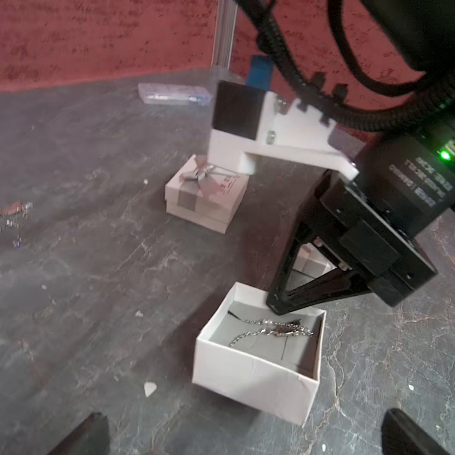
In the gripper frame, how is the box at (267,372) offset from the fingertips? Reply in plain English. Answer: Move the gripper 13 millimeters right, 45 millimeters down and 63 millimeters forward.
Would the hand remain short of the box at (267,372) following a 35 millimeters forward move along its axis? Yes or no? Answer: yes
